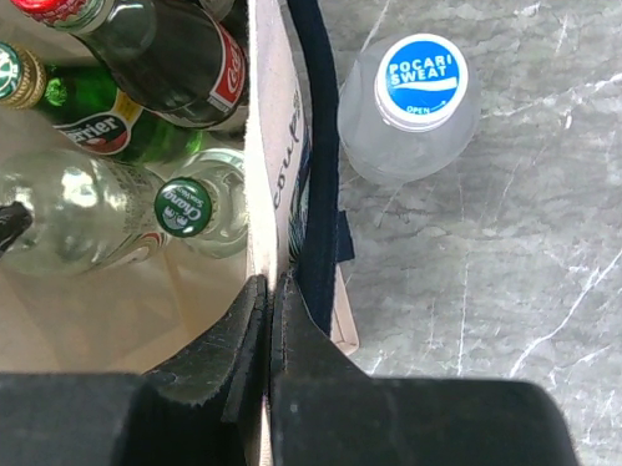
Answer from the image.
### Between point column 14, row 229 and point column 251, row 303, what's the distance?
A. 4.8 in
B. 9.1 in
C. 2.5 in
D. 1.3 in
A

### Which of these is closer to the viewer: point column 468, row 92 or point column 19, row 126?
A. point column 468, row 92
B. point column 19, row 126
A

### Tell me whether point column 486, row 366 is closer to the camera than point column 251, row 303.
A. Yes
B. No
B

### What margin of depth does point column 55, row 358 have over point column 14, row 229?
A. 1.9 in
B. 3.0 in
B

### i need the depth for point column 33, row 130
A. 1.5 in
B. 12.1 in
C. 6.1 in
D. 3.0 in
B

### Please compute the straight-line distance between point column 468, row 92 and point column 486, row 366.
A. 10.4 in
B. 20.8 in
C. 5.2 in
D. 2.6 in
A

